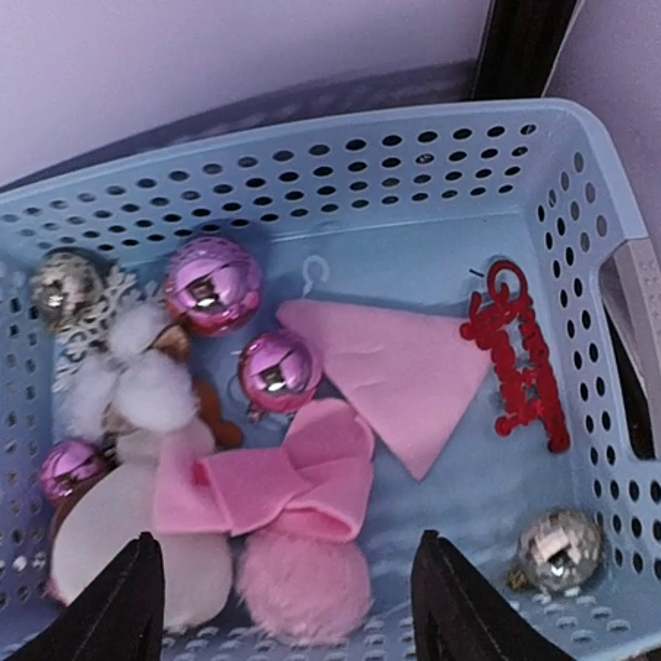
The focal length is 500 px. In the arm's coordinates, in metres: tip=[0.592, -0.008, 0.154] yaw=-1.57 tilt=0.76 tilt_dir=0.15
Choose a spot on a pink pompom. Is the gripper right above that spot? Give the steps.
Pink pompom: pixel (304, 588)
Where the gripper would land: (324, 516)
Offset right in the picture ≈ -0.007 m
Offset up in the picture ≈ -0.028 m
Picture right, in the arm's axes = (cos(yaw), sin(yaw)) = (cos(-1.57), sin(-1.57)) = (0.001, -1.000)
Picture up, in the arm's axes = (-sin(yaw), cos(yaw)) = (1.000, 0.001)
Move = offset right × picture right + offset up × picture up = -0.007 × (0.001, -1.000) + (-0.028) × (1.000, 0.001) = (-0.028, 0.007) m
Target = tip + move = (0.592, -0.008) + (-0.028, 0.007) = (0.564, -0.001) m
Distance to move = √((-0.028)² + 0.007²) = 0.029 m
Lined up (within 0.02 m)? 0.029 ≥ 0.02, so no
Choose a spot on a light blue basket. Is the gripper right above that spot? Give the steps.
Light blue basket: pixel (405, 199)
Where the gripper would land: (324, 516)
Offset right in the picture ≈ 0.042 m
Offset up in the picture ≈ 0.143 m
Picture right, in the arm's axes = (cos(yaw), sin(yaw)) = (cos(-1.57), sin(-1.57)) = (0.001, -1.000)
Picture up, in the arm's axes = (-sin(yaw), cos(yaw)) = (1.000, 0.001)
Move = offset right × picture right + offset up × picture up = 0.042 × (0.001, -1.000) + 0.143 × (1.000, 0.001) = (0.143, -0.042) m
Target = tip + move = (0.592, -0.008) + (0.143, -0.042) = (0.735, -0.050) m
Distance to move = √(0.143² + (-0.042)²) = 0.149 m
Lined up (within 0.02 m)? 0.149 ≥ 0.02, so no
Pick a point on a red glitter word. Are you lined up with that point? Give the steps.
Red glitter word: pixel (528, 389)
Where the gripper would land: (324, 516)
Offset right in the picture ≈ 0.097 m
Offset up in the picture ≈ 0.051 m
Picture right, in the arm's axes = (cos(yaw), sin(yaw)) = (cos(-1.57), sin(-1.57)) = (0.001, -1.000)
Picture up, in the arm's axes = (-sin(yaw), cos(yaw)) = (1.000, 0.001)
Move = offset right × picture right + offset up × picture up = 0.097 × (0.001, -1.000) + 0.051 × (1.000, 0.001) = (0.051, -0.097) m
Target = tip + move = (0.592, -0.008) + (0.051, -0.097) = (0.643, -0.105) m
Distance to move = √(0.051² + (-0.097)²) = 0.110 m
Lined up (within 0.02 m)? 0.110 ≥ 0.02, so no
